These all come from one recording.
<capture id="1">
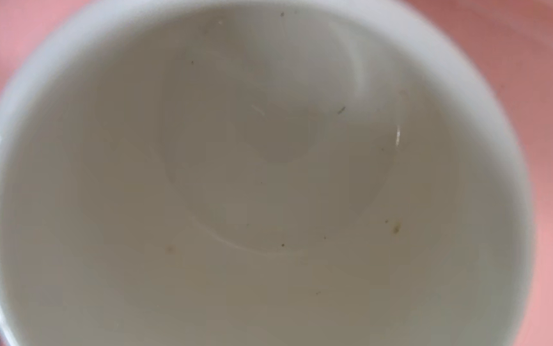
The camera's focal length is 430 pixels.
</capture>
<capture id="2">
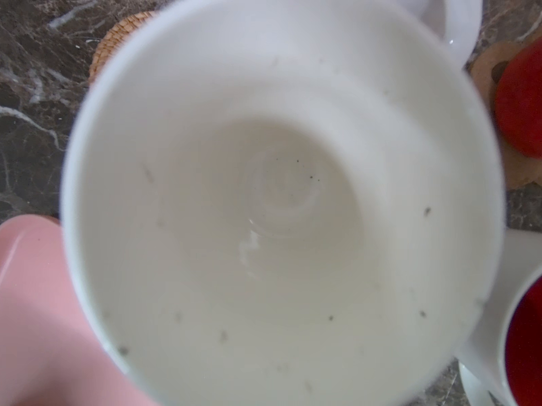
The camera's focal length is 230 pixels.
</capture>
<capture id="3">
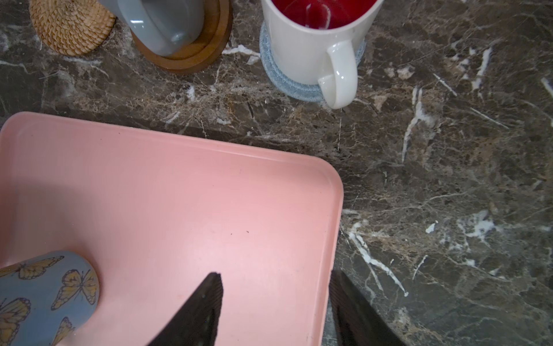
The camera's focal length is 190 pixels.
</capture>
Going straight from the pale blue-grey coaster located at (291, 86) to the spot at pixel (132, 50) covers 18.4 centimetres.
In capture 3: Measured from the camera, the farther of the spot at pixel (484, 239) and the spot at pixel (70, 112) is the spot at pixel (70, 112).
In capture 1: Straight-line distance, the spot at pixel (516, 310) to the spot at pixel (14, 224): 7.3 centimetres.
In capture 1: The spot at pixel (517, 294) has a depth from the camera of 5.9 centimetres.
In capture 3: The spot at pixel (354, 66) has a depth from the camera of 13.0 centimetres.
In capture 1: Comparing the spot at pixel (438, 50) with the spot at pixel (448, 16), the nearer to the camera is the spot at pixel (438, 50).
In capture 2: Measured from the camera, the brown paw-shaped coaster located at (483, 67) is 16.2 centimetres away.
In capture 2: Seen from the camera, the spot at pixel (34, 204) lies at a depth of 20.1 centimetres.
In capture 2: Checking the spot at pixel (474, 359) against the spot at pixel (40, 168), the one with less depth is the spot at pixel (474, 359).
